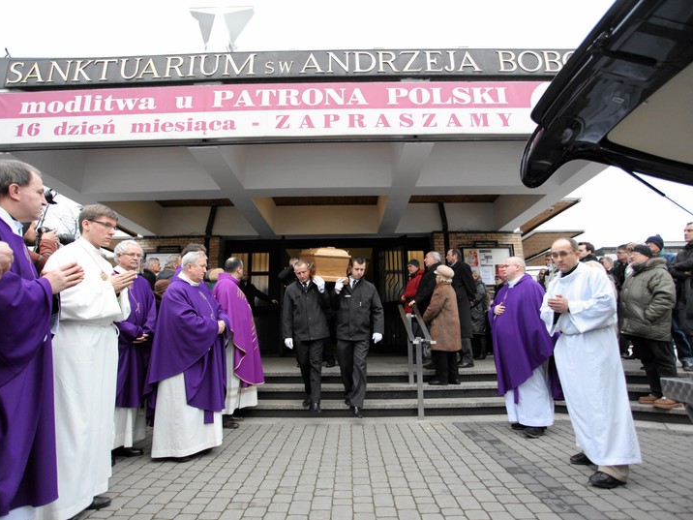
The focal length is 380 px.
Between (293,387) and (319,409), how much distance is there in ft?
2.23

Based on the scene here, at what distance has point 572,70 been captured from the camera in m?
2.15

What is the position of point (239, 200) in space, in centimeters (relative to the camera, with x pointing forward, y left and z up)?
(722, 205, 113)

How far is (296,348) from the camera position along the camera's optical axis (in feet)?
17.1

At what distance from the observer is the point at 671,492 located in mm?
2785

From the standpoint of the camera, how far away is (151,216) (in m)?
8.88

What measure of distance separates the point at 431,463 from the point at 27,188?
11.9 feet

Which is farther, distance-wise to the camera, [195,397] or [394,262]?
[394,262]

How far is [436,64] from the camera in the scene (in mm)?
5531

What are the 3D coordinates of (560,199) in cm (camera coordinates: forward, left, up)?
(781, -436, 122)

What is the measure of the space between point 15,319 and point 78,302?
78 cm

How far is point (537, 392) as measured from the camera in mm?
4370

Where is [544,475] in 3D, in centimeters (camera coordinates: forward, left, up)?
(312, -161, -176)

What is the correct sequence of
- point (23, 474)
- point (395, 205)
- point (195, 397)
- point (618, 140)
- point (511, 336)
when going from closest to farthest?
point (23, 474)
point (618, 140)
point (195, 397)
point (511, 336)
point (395, 205)

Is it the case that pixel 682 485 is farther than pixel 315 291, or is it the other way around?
pixel 315 291

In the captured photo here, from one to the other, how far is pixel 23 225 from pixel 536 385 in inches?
196

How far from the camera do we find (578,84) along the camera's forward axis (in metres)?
2.21

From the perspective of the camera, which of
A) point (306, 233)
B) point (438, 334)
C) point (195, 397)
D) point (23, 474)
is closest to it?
point (23, 474)

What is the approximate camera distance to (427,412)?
509 centimetres

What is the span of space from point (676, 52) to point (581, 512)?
2.75m

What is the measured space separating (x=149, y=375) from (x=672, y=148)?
464cm

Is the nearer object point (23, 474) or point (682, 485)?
point (23, 474)

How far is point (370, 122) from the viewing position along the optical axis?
5061 millimetres
